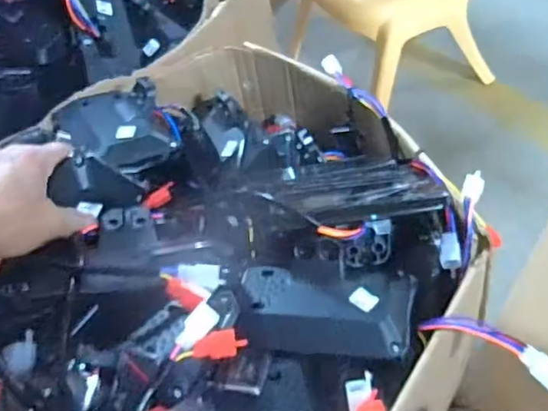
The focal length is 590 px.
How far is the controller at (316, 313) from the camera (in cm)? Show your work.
Edge pixels: (239, 308), (412, 320)
True size ≈ 14.4 cm
Size in the image = √((412 - 239)² + (320 - 308)²) = 173 px
Depth = focal length × true size / size in the image = 590 × 14.4 / 173 = 49.1 cm
